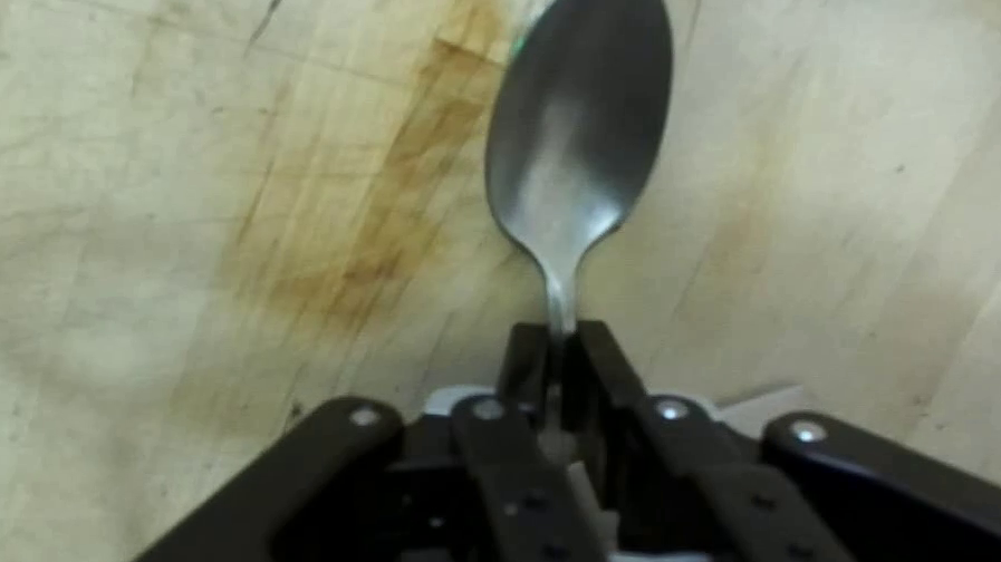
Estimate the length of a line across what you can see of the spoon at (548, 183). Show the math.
Actual span ≈ 2.9 cm
Edge pixels: (486, 161), (629, 212)
Apparent span = sqrt((629 - 486)^2 + (212 - 161)^2) = 152 px
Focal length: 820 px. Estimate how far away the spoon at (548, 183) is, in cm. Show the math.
Depth = focal length * actual span / apparent span = 820 * 2.9 / 152 = 15.6 cm
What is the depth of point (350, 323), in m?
0.162
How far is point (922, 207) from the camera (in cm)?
17.5
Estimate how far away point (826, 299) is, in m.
0.178
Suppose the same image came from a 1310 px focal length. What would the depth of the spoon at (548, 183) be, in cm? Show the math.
Depth = focal length * actual span / apparent span = 1310 * 2.9 / 152 = 25.0 cm
